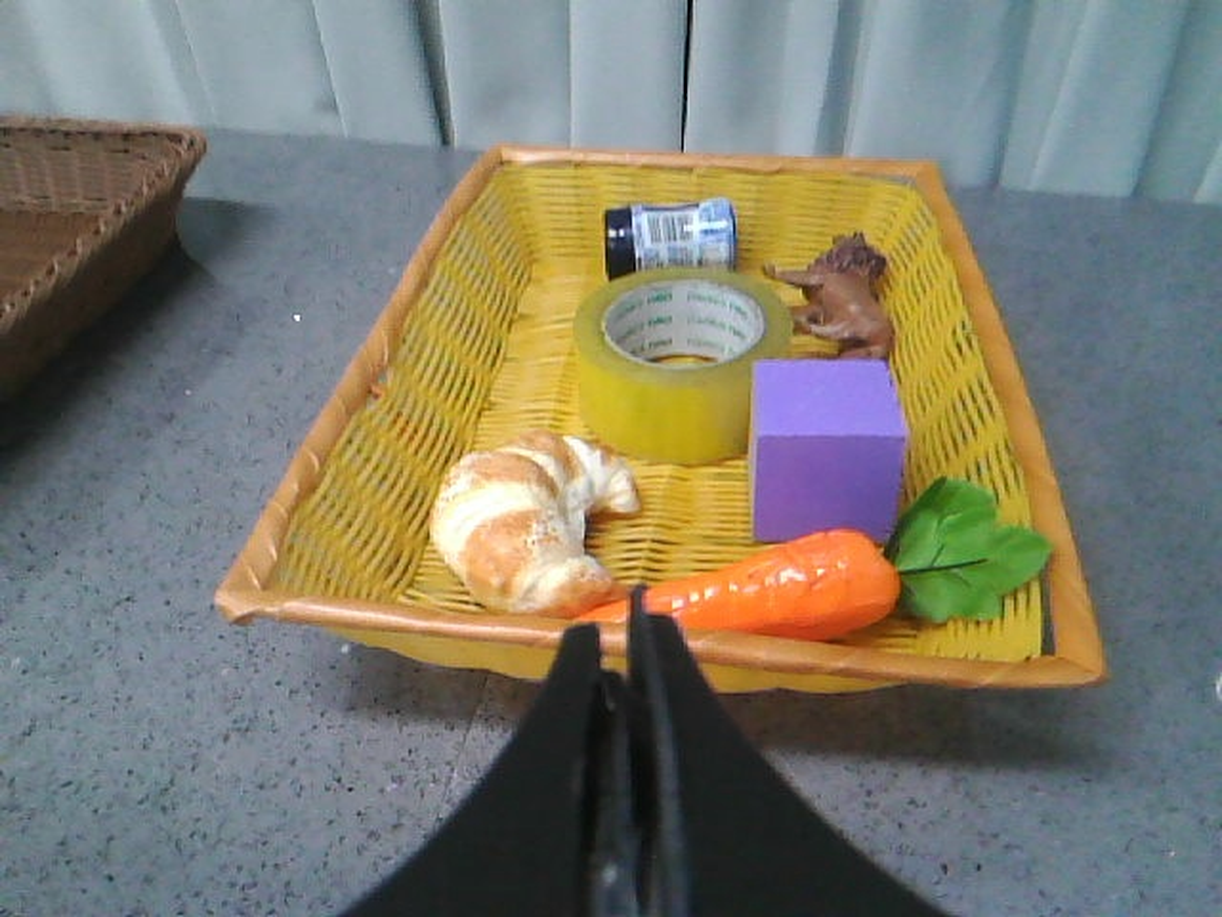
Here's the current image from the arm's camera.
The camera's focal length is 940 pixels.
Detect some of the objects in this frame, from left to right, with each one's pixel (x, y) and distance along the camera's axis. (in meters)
brown basket: [86, 207]; 0.650 m
brown basket: [474, 348]; 0.515 m
croissant: [508, 520]; 0.360 m
yellow tape roll: [665, 358]; 0.525 m
purple cube: [827, 447]; 0.381 m
orange carrot: [835, 583]; 0.347 m
brown toy animal: [842, 306]; 0.517 m

